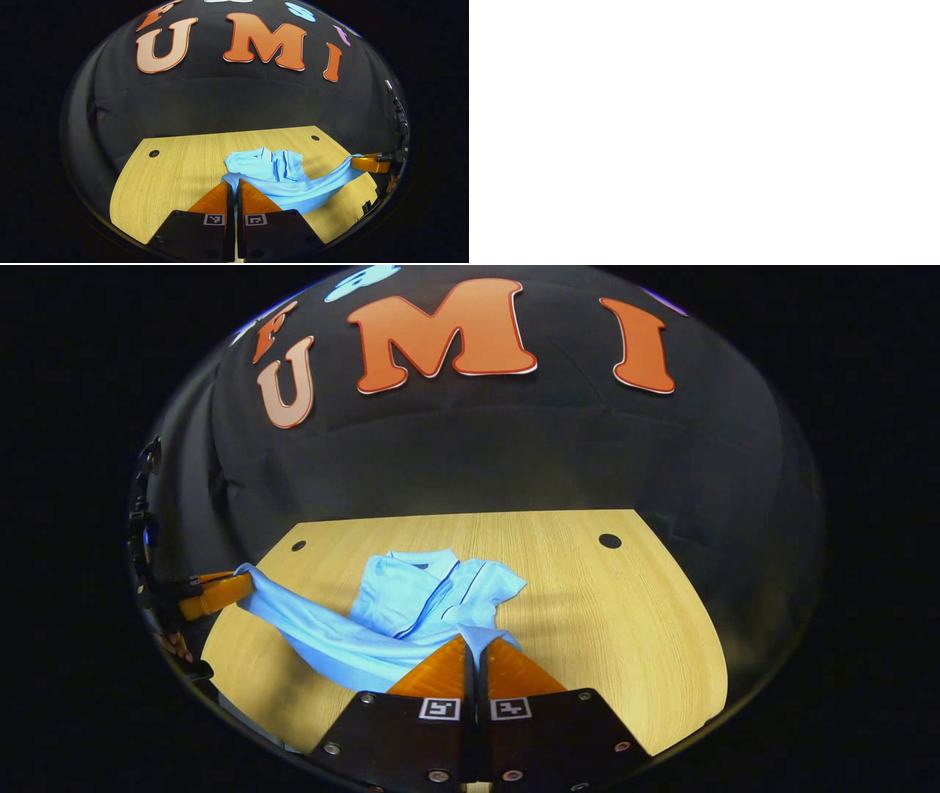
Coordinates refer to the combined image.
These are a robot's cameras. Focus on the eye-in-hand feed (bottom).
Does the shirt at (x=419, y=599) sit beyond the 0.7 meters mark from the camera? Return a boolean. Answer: false
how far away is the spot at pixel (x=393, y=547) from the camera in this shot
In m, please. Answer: 0.509 meters
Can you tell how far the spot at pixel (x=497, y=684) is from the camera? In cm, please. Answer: 8.4 centimeters
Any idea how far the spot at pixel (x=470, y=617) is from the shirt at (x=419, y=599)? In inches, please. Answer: 3.6 inches
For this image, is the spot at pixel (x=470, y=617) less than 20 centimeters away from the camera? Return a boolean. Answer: false
